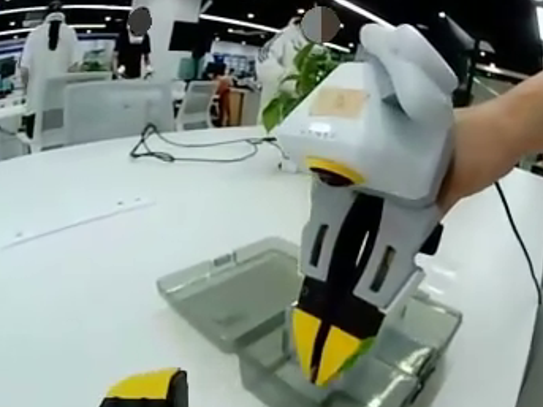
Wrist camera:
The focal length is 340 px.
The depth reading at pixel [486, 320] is 30 centimeters.
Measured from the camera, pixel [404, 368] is 24 centimeters away.
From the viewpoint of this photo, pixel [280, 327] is 25 centimeters away.
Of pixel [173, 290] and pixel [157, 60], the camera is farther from pixel [157, 60].
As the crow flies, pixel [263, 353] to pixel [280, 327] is 3 centimeters.
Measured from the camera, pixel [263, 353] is 24 centimeters away.
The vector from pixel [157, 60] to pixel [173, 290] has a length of 508 centimeters.
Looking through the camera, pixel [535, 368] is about 23 centimeters away.
